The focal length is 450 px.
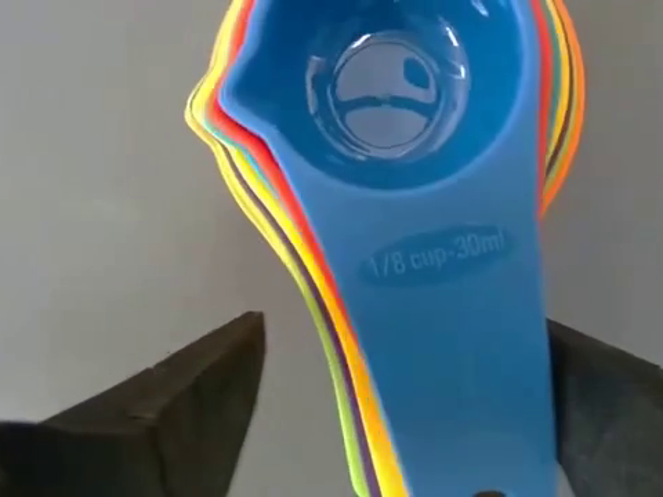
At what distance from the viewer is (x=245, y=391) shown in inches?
3.64

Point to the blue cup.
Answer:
[380, 90]

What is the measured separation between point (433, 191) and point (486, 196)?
0.033ft

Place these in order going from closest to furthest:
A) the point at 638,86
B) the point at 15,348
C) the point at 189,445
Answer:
1. the point at 189,445
2. the point at 638,86
3. the point at 15,348

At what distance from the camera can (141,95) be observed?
164 mm

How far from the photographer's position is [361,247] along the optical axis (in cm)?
8.3

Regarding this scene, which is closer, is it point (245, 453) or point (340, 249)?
point (340, 249)

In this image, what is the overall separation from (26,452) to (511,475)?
0.080 metres

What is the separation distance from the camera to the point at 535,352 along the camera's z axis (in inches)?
3.23

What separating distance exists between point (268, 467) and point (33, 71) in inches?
6.61

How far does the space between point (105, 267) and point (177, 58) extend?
0.261 ft

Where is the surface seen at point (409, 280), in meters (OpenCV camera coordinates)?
(0.014, 0.006, 0.082)

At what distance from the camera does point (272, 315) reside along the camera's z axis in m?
0.158

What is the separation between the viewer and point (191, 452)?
0.070 m

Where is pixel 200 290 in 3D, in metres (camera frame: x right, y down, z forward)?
(-0.046, 0.015, 0.161)

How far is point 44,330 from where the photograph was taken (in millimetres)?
167

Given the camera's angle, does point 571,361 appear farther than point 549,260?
No

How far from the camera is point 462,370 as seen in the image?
0.082 metres
